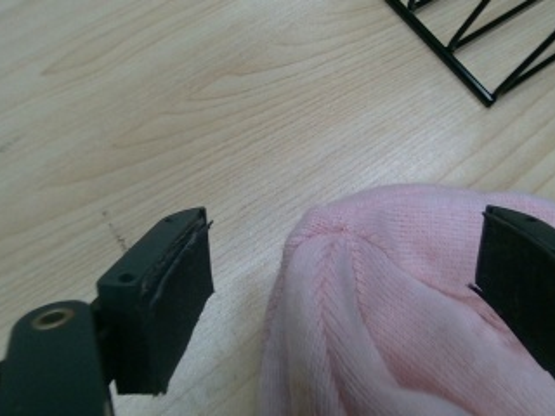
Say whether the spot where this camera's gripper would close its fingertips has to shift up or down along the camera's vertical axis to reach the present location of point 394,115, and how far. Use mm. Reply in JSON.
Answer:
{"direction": "up", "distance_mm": 51}

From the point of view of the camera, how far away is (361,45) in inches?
7.31

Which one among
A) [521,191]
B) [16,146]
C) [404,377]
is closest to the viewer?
[404,377]

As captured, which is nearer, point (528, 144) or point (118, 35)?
point (528, 144)

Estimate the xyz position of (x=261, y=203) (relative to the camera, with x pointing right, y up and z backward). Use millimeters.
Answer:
(-7, 2, -163)

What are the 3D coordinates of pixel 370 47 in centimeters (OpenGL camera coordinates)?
(4.7, 8.0, -18.5)

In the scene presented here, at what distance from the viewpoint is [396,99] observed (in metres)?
0.175

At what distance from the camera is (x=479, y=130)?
16.8 cm

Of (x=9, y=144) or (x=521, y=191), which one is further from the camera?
(x=9, y=144)

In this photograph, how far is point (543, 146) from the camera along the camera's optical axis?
16.4 centimetres

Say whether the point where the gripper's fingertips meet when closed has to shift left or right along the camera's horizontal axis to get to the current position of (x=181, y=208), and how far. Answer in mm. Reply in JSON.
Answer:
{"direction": "left", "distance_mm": 59}

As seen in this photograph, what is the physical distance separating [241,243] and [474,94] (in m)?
0.130

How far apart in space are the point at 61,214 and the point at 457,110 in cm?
18.4

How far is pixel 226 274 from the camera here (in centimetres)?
15.5

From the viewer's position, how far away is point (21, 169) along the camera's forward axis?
0.175 metres

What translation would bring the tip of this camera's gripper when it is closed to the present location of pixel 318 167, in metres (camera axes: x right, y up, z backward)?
(0.001, 0.026, -0.054)

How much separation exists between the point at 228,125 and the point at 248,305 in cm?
8.2

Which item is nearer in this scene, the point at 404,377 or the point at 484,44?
the point at 404,377

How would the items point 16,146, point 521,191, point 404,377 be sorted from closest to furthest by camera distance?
point 404,377 → point 521,191 → point 16,146

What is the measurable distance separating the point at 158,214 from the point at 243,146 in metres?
0.047

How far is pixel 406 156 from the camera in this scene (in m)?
0.166

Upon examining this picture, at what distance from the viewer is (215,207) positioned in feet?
0.538

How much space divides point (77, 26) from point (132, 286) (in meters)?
0.186

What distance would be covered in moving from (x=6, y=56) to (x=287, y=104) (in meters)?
0.141

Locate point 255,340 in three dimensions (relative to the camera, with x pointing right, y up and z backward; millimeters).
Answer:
(-8, -51, -147)

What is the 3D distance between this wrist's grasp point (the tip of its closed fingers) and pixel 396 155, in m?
0.072

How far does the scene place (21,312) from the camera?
0.510ft
